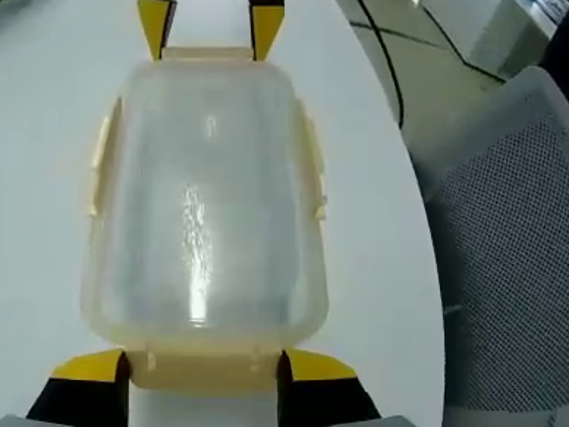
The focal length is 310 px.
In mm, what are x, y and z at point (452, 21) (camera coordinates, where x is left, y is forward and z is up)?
(-1528, 1975, 1552)

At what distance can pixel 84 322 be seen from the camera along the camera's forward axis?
175mm

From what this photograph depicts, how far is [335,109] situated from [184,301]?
0.230 m

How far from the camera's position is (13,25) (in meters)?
0.277

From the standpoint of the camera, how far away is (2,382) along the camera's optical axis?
13.5 cm

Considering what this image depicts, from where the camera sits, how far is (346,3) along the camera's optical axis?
1.857m

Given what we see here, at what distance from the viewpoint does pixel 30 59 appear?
255 millimetres

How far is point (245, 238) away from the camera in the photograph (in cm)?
19.7

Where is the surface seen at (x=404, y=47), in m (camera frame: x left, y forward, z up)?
(-0.866, 1.782, 1.083)

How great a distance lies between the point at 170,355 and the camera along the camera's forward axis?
0.101 metres

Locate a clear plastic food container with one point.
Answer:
(206, 204)

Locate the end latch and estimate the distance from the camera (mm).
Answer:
[206,370], 104 mm

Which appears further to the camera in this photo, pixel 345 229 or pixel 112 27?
pixel 112 27

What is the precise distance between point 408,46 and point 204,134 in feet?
7.046

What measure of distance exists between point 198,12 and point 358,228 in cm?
32.5

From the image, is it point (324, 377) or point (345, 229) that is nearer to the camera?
point (324, 377)

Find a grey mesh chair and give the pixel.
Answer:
[521, 250]

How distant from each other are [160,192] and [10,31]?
42.5 cm

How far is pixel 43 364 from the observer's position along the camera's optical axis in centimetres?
15.4
